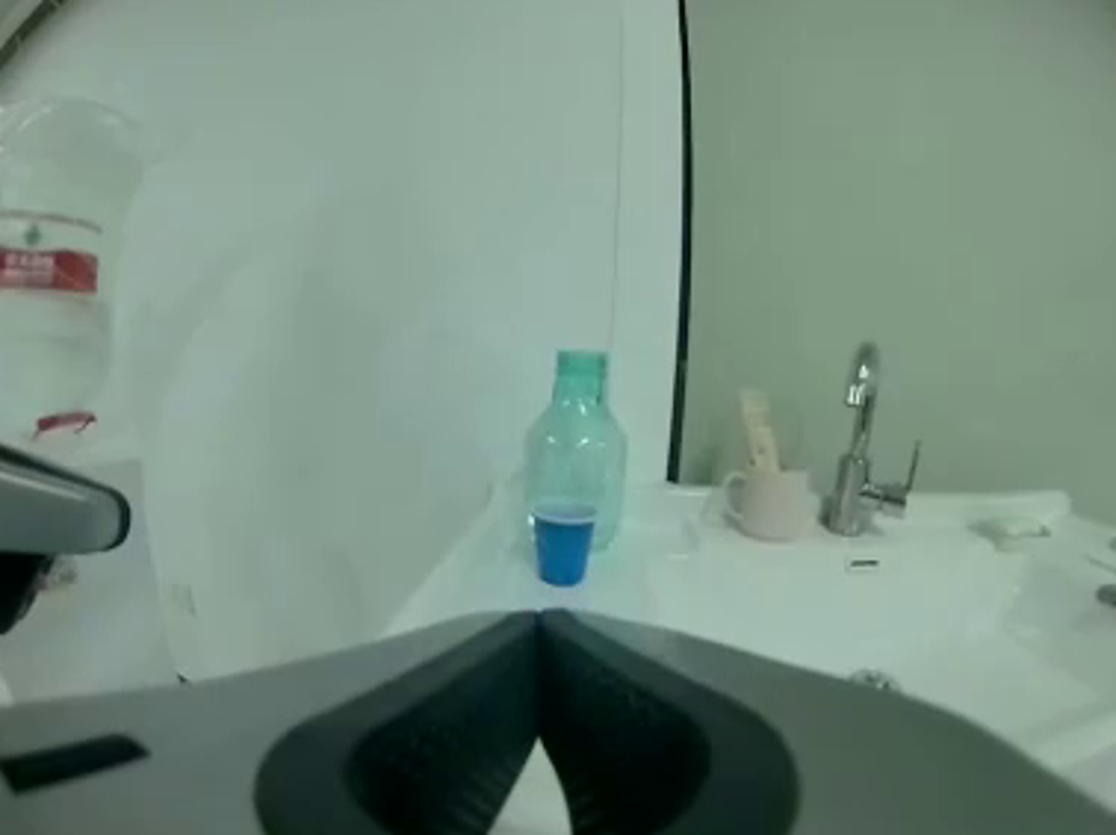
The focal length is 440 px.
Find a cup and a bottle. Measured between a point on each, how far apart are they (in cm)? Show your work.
Cup: pixel (775, 503), depth ≈ 50.5 cm
Bottle: pixel (577, 444), depth ≈ 50.7 cm
Difference across the image ≈ 26.2 cm
Depth difference = 50.7 − 50.5 = 0.2 cm
Straight-line distance = √(difference across the image² + depth difference²) = √(26.2² + 0.2²) = 26.2 cm
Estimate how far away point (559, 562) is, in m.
0.423
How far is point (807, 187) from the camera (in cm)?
66.8
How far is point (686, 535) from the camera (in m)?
0.562
